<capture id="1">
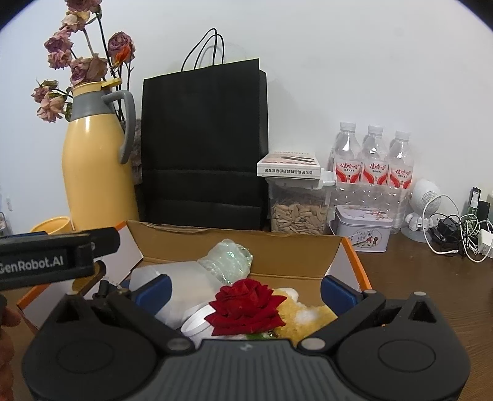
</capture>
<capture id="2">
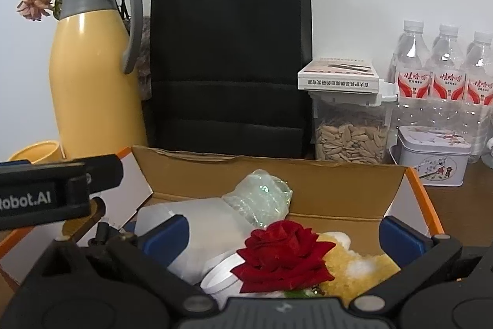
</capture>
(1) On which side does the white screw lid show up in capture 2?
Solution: right
